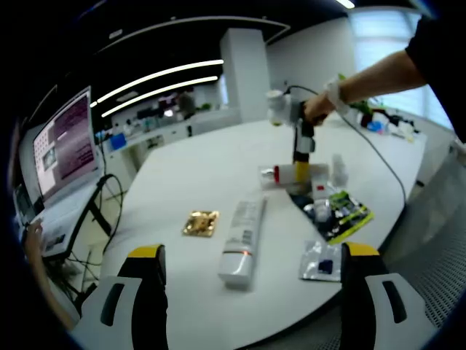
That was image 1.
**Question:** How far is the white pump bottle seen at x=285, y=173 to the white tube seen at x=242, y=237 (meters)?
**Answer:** 0.175 meters

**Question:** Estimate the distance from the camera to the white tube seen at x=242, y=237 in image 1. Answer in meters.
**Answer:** 0.205 meters

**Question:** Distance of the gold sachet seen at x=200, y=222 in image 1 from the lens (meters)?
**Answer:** 0.279 meters

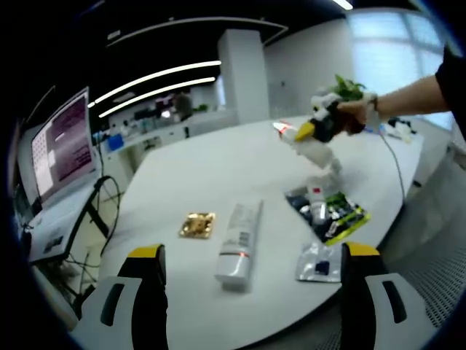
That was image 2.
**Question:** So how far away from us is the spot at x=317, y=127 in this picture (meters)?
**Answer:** 0.274 meters

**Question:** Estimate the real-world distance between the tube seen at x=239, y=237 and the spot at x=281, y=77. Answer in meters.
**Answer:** 3.502 meters

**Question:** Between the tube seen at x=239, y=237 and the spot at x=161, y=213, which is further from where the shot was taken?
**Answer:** the spot at x=161, y=213

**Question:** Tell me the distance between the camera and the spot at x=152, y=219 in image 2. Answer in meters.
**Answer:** 0.302 meters

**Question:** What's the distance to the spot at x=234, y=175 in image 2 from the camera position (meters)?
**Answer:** 0.434 meters

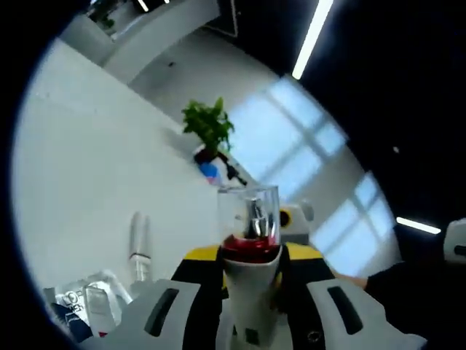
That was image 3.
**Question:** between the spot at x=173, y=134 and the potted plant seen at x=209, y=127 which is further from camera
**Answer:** the spot at x=173, y=134

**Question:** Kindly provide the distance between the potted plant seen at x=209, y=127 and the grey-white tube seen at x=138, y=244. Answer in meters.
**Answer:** 0.727 meters

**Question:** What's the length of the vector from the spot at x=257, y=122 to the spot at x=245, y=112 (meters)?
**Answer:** 0.247 meters

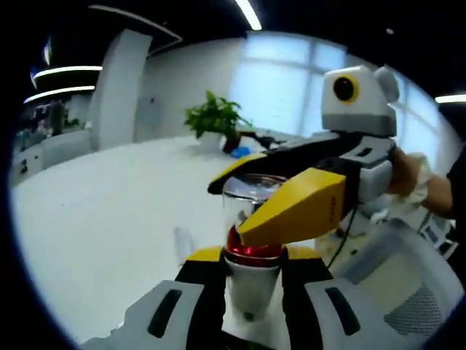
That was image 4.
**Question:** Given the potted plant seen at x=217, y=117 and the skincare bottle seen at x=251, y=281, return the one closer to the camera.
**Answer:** the skincare bottle

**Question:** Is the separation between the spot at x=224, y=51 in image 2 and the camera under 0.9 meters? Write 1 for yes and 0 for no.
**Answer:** 0

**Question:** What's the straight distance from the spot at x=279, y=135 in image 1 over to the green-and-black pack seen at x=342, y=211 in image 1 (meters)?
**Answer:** 0.576 meters

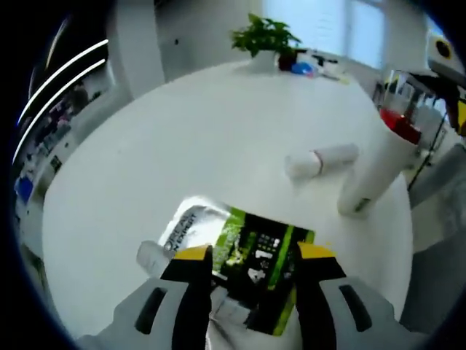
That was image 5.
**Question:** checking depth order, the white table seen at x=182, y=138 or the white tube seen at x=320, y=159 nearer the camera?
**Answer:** the white tube

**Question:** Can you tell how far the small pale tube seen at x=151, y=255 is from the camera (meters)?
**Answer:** 0.109 meters

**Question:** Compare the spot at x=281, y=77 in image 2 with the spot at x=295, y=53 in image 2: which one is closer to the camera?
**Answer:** the spot at x=295, y=53 in image 2

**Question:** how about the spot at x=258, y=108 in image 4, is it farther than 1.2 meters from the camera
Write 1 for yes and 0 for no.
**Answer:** 1

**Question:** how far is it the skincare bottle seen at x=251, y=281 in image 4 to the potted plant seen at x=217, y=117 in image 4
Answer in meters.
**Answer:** 0.891 meters

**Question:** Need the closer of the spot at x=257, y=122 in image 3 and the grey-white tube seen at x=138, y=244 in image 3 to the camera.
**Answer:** the grey-white tube seen at x=138, y=244 in image 3

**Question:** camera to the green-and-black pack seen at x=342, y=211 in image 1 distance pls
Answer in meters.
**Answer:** 0.242 meters

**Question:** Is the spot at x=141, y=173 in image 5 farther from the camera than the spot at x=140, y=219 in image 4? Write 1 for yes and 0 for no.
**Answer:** 0

